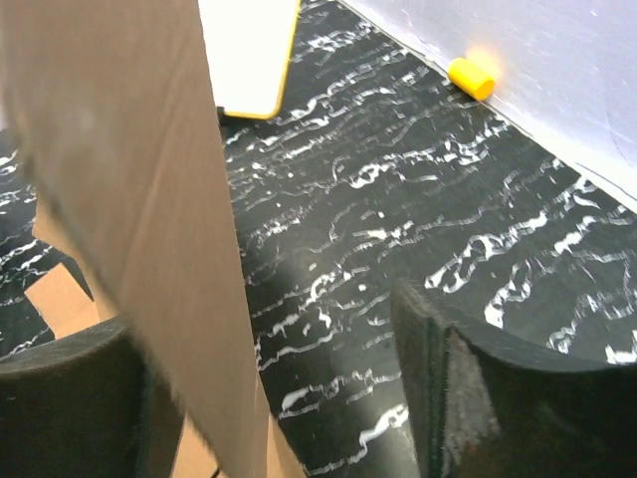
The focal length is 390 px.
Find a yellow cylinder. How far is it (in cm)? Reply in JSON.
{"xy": [468, 77], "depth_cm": 49.3}
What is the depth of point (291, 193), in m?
0.483
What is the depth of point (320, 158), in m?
0.505
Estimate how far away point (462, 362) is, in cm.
8.1
